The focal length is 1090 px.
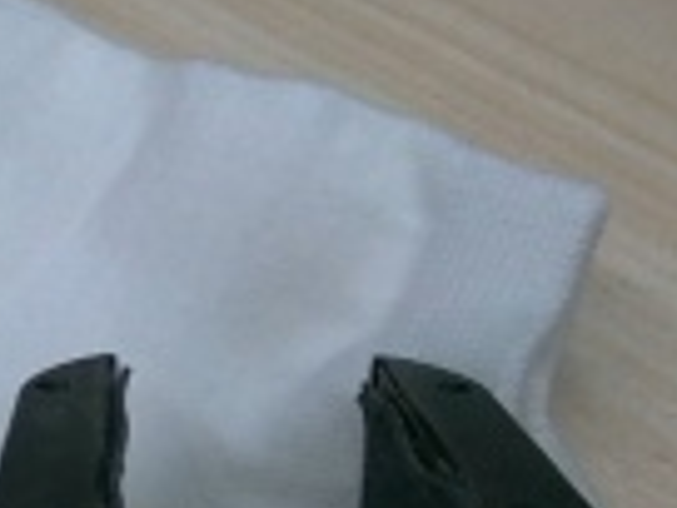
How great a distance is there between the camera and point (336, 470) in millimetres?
98

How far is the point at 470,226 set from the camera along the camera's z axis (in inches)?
4.27

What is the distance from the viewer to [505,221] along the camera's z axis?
0.108 meters

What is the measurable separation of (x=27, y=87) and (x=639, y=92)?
81 millimetres

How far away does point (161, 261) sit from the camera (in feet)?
0.378

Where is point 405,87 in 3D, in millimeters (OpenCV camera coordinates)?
(8, -22, 155)

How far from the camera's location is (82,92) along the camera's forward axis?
138mm

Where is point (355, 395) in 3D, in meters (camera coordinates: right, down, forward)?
(0.001, 0.013, 0.101)

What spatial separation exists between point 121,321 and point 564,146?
0.067 metres

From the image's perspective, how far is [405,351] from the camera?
0.103 meters

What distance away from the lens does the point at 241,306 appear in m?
0.109

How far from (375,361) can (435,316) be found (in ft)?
0.044

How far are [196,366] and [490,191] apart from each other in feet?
0.108

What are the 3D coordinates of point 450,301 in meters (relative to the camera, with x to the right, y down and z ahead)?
(0.010, 0.005, 0.105)

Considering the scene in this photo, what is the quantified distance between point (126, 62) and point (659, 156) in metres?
0.069

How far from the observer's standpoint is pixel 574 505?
74mm

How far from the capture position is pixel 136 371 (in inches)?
4.20

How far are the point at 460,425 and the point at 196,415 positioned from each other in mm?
29
